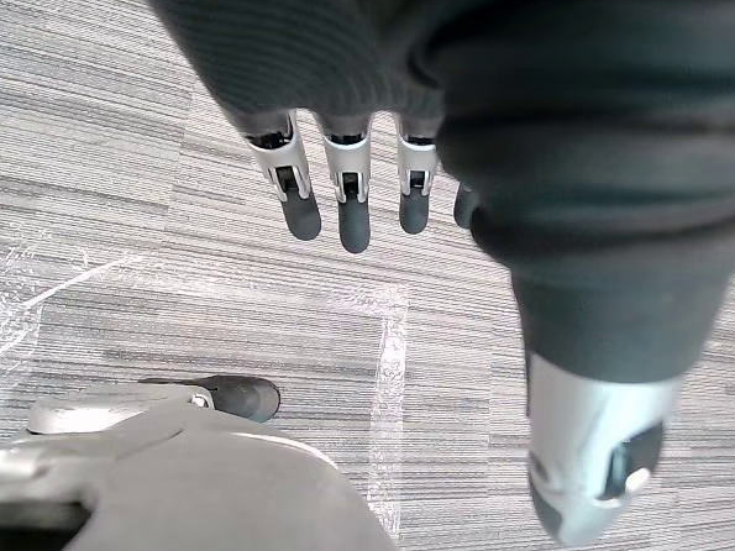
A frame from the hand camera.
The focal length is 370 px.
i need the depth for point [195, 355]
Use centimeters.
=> 49.8 centimeters from the camera.
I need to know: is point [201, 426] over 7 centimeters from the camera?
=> yes
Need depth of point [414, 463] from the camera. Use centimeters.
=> Point [414, 463] sits about 55.0 centimeters away.
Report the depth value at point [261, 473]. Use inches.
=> Approximately 4.5 inches.
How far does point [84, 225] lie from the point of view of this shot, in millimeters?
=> The depth is 495 millimeters.
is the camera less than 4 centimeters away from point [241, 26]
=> no
